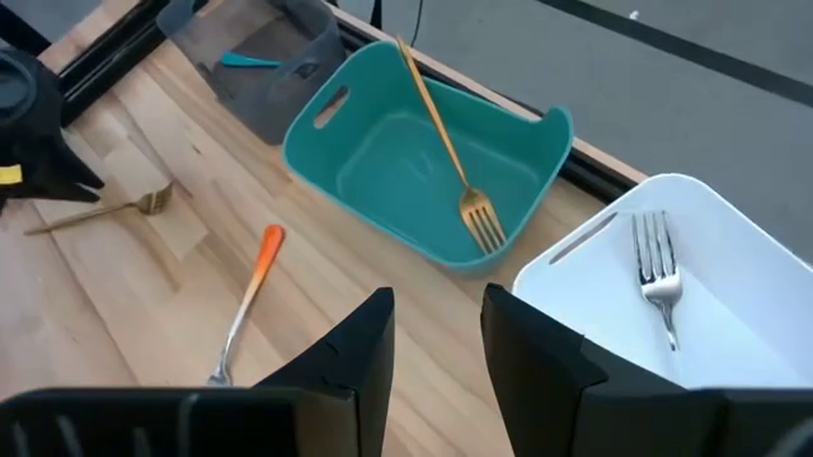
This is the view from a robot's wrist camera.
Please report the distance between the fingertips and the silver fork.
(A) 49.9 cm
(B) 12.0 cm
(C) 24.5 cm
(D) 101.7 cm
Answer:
(C)
